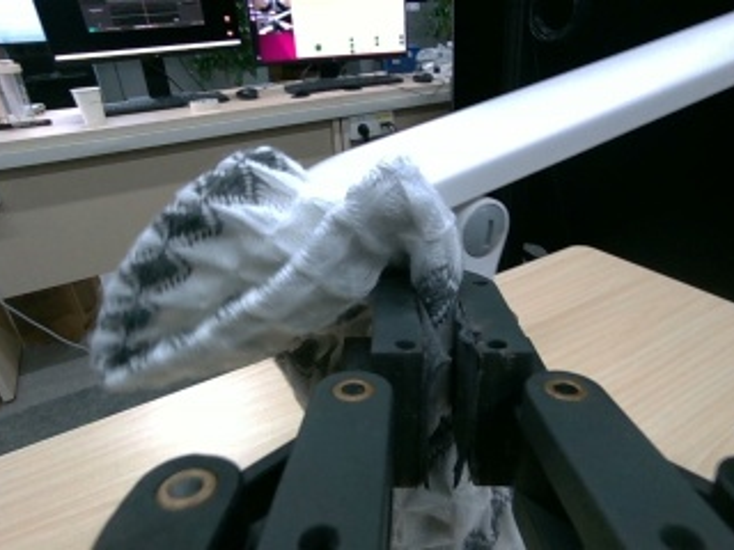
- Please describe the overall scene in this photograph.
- A dark robotic gripper is holding a white cloth with dark grey patterning above a light wood-toned table, and a long white bar extends behind the cloth towards the upper right. In the background, a desk holds monitors, keyboards and a cup.
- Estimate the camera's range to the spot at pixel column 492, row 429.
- 0.080 meters
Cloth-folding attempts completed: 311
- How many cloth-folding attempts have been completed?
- A total of 311 cloth-folding attempts have been completed.
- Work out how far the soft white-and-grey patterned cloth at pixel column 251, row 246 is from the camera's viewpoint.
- 0.098 meters
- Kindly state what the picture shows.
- The picture shows a black gripper grasping a patterned white-and-grey cloth over a light wooden table in an office-like room.
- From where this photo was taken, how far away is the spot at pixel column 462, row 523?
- 0.103 meters
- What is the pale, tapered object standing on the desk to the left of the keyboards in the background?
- It is a light-coloured cup.
